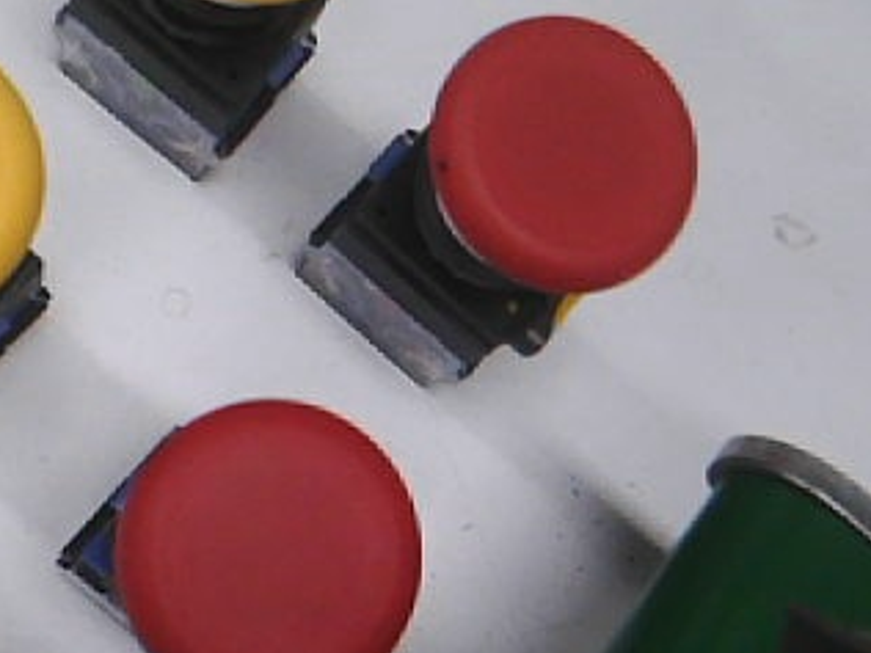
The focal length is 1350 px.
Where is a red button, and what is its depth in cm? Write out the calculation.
Position in the image: (268, 530)
Endpoints: (117, 556), (420, 556)
Span in pixels = 420 - 117 = 303 px
Real span ≈ 3.7 cm
Distance = focal length × real span / span in pixels = 1350 × 3.7 / 303 = 16.5 cm
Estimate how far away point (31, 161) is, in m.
0.166
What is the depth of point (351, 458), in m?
0.168
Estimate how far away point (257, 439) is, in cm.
16.5
